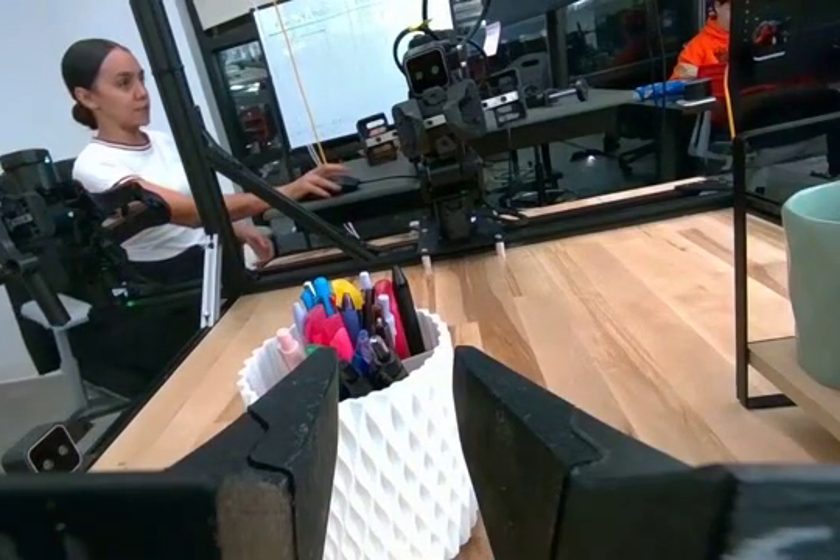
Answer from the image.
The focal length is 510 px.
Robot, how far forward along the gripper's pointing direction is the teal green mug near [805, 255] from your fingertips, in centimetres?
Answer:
15.1 centimetres.
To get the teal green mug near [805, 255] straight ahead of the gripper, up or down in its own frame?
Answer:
Down.
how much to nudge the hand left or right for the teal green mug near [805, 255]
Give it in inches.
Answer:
8.7 inches to the right.
